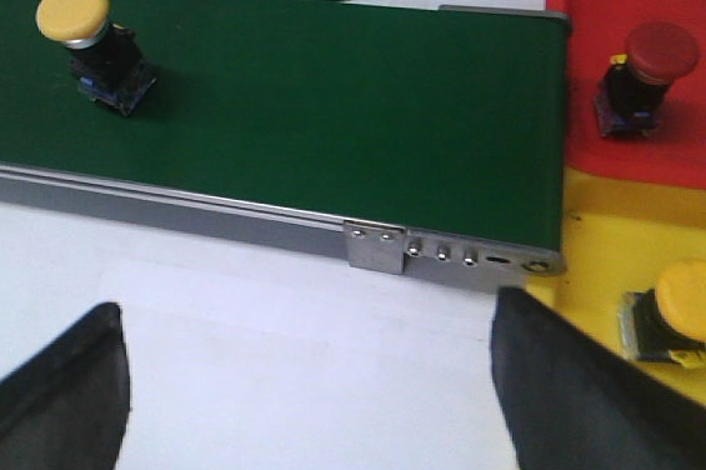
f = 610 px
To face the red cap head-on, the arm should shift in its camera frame up.
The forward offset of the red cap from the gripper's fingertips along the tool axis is 25 cm.
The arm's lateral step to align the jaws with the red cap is 19 cm to the right.
